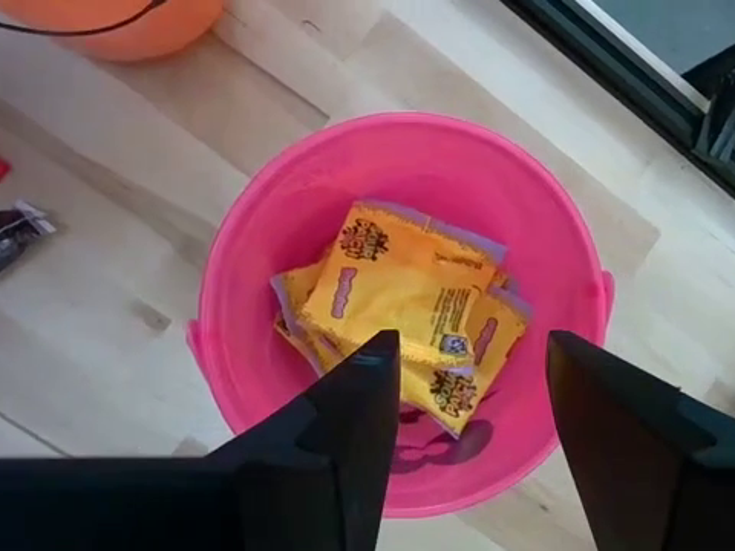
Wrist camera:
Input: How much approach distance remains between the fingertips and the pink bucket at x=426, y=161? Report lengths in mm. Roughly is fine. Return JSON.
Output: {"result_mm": 111}
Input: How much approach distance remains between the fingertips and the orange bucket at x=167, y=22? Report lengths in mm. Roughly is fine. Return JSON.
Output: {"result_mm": 164}
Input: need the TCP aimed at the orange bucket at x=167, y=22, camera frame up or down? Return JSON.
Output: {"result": "up"}
